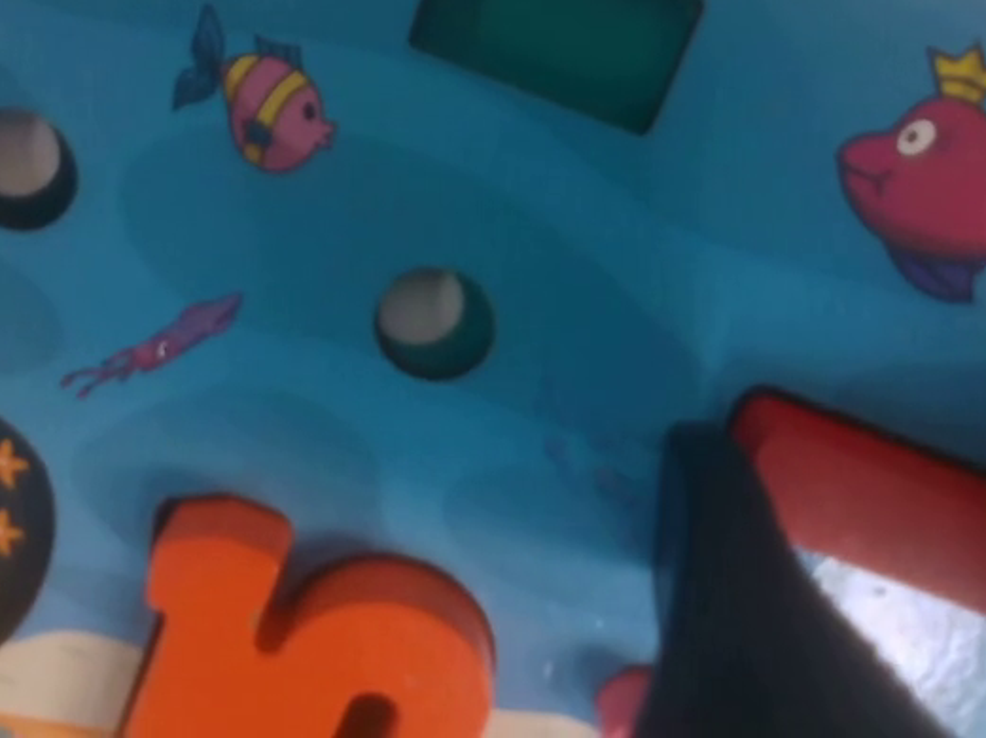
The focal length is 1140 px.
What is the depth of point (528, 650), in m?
0.14
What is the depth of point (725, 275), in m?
0.12
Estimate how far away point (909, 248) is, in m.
0.12
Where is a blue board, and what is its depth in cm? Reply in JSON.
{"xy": [339, 209], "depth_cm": 12.3}
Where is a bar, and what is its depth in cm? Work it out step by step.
Position in the image: (896, 496)
Edge pixels: (860, 568), (905, 445)
Span in the image = sqrt((905 - 860)**2 + (568 - 445)**2) = 131 px
True span ~ 1.4 cm
Depth = focal length * true span / span in the image = 1140 * 1.4 / 131 = 12.2 cm
